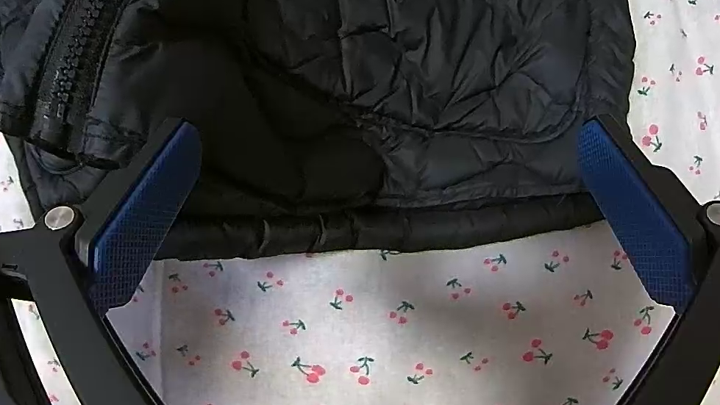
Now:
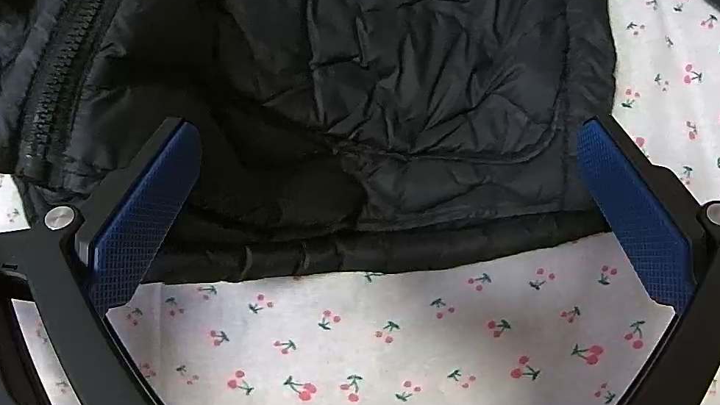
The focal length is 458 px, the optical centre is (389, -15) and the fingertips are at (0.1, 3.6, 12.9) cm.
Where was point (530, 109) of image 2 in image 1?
[552, 89]
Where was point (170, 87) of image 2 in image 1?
[205, 44]
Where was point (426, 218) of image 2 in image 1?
[446, 196]
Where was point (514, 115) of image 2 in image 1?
[537, 94]
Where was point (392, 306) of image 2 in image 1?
[406, 286]
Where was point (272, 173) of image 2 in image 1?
[297, 143]
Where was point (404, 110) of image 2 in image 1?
[429, 84]
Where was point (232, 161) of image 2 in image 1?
[261, 127]
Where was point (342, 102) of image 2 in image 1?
[369, 73]
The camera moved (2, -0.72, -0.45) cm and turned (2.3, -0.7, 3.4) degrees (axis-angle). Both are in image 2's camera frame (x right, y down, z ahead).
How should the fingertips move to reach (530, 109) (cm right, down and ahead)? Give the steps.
Match in image 1: (552, 89)
Lens distortion: too large to triangulate
Depth by eye ≈ 24.5 cm
Right of the camera ≈ 8.0 cm
Down from the camera ≈ 7.0 cm
From the fingertips = (right, down, depth) - fingertips = (8.0, 7.0, 24.5) - (0.1, 3.6, 12.9) = (7.9, 3.4, 11.6) cm
Would closing now pinch that exact spot? no
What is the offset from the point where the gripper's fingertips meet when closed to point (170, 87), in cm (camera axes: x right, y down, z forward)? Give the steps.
Match in image 1: (205, 44)
Lens distortion: too large to triangulate
Depth by eye ≈ 15.9 cm
Right of the camera ≈ -8.4 cm
Down from the camera ≈ 3.9 cm
From the fingertips = (right, down, depth) - fingertips = (-8.4, 3.9, 15.9) - (0.1, 3.6, 12.9) = (-8.5, 0.3, 3.0) cm
Would closing now pinch that exact spot? no
